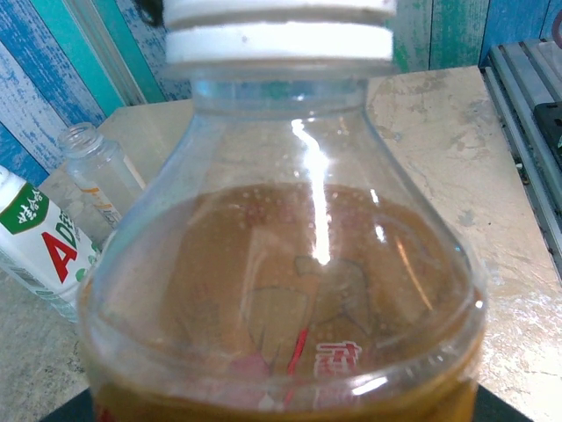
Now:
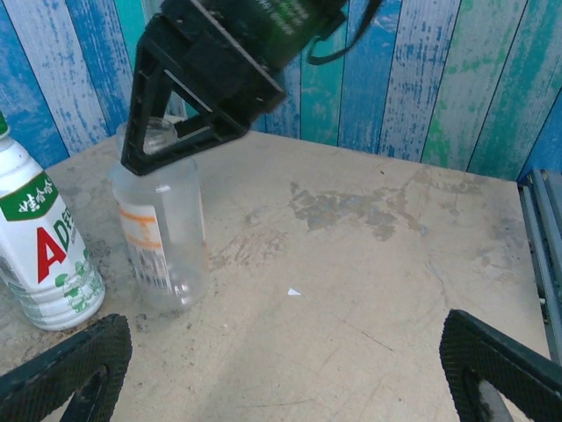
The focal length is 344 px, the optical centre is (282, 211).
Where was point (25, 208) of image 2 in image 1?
[23, 219]
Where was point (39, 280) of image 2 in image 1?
[62, 280]
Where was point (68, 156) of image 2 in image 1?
[47, 174]
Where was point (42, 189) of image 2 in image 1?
[33, 198]
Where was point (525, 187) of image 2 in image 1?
[487, 68]
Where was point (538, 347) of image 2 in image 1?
[520, 204]
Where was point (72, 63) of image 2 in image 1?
[16, 82]
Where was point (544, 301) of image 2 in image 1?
[522, 165]
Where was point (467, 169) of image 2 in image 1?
[429, 67]
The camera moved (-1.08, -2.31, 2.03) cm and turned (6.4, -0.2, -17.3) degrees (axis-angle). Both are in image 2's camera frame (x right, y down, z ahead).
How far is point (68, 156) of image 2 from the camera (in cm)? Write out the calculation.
Match in image 1: (47, 174)
Lens distortion: small
Without the rotation = (47, 174) rotated by (-6.4, 0.2, 17.3) degrees = (68, 145)
Shift in y = 145 - 156 = -11 px
Pixels from centre = 145 - 211 = -66 px
Depth = (focal length * move down - pixels from centre * move ahead) / shift = (344 * (-2.31) - (-66) * 2.03) / (-11) = (-794.64 - (-133.98)) / (-11) = -660.66 / (-11) = 60.1 cm
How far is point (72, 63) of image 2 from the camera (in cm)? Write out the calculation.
Match in image 1: (16, 82)
Lens distortion: small
Without the rotation = (16, 82) rotated by (-6.4, 0.2, 17.3) degrees = (72, 56)
Shift in y = 56 - 63 = -7 px, too small to triangulate
Estimated depth: about 57.7 cm
